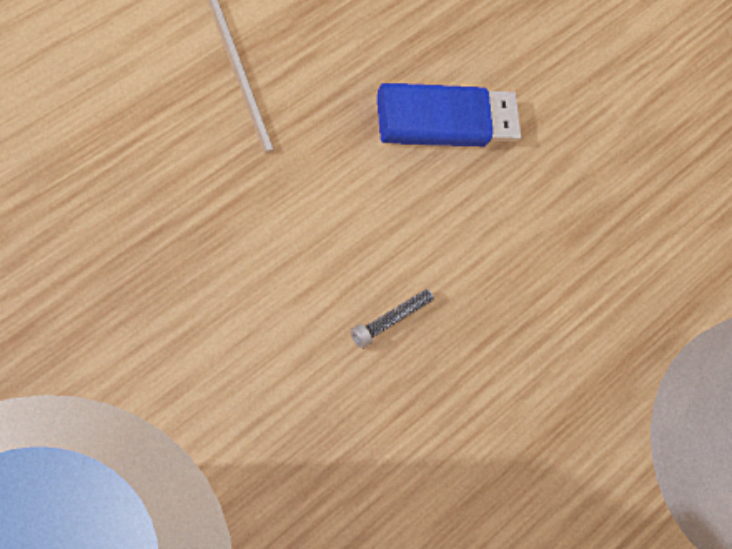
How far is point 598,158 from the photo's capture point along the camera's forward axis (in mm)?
328

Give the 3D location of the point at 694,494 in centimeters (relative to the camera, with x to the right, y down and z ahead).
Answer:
(8.5, 5.7, 28.6)

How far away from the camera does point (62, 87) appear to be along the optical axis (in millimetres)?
296

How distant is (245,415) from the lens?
0.282 metres

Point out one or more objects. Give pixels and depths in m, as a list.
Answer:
- bolt [390,318]: 0.293 m
- plug [446,115]: 0.310 m

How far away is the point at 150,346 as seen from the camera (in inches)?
11.07

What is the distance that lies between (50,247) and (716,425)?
0.560 ft

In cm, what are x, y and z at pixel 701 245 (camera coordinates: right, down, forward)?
(9.9, -0.9, 32.8)

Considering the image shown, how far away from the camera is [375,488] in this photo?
28.4 centimetres

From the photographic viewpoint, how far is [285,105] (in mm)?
309

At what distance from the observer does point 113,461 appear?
16.7 cm

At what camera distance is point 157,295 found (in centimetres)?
28.5
